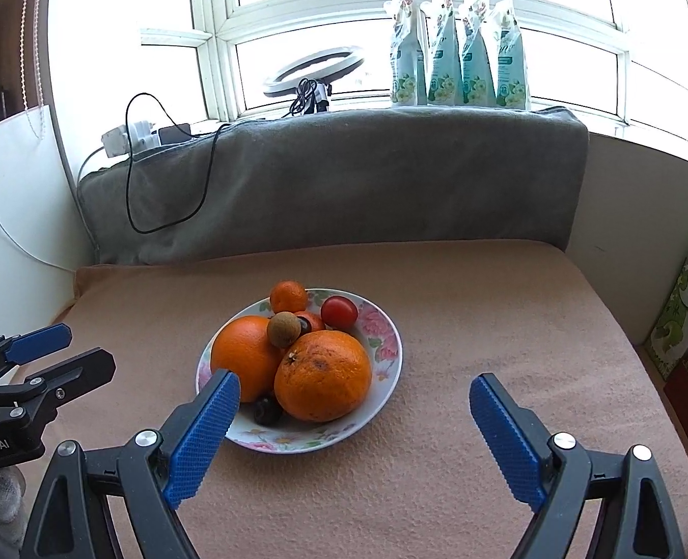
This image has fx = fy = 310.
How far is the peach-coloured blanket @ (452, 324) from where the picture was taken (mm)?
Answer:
300 millimetres.
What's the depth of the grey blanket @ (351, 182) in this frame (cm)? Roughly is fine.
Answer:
About 37 centimetres from the camera.
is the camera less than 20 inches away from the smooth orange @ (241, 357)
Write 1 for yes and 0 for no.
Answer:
1
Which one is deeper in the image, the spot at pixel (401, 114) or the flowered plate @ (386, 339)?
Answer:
The spot at pixel (401, 114), by depth.
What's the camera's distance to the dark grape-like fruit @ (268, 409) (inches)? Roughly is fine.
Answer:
Roughly 9 inches from the viewpoint.
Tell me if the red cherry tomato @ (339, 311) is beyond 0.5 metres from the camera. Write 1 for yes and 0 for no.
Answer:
0
